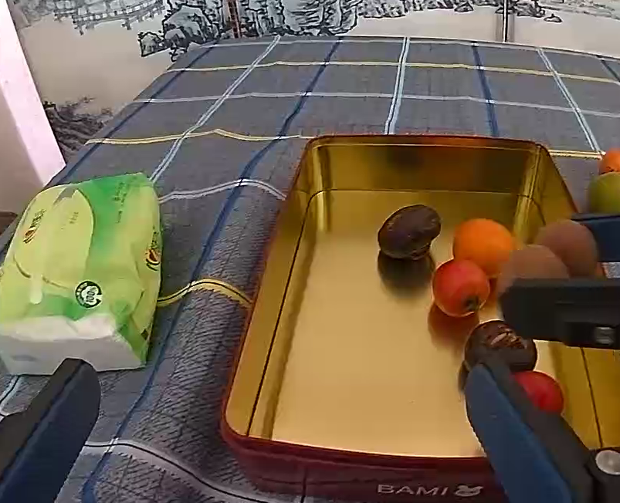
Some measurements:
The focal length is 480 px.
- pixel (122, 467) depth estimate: 18.3 cm
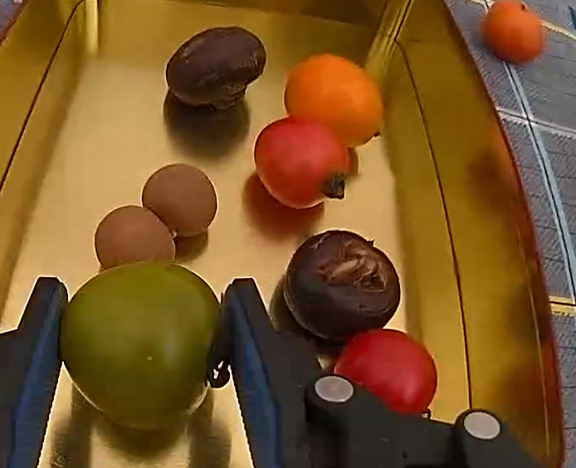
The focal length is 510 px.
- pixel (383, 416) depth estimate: 7.9 cm
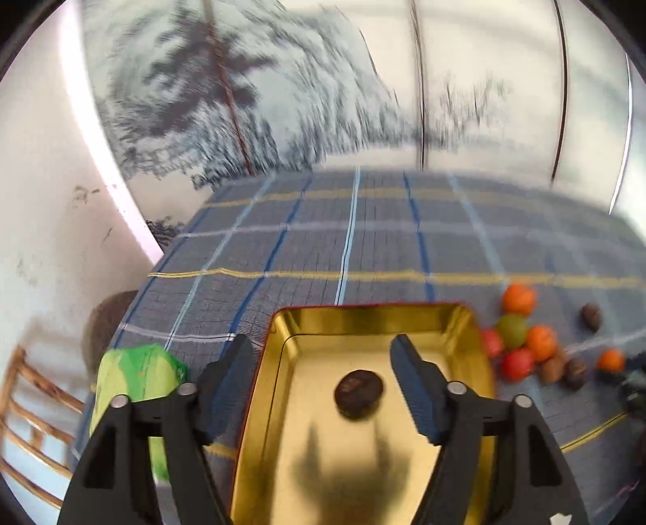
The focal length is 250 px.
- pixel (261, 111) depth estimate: 55.8 cm
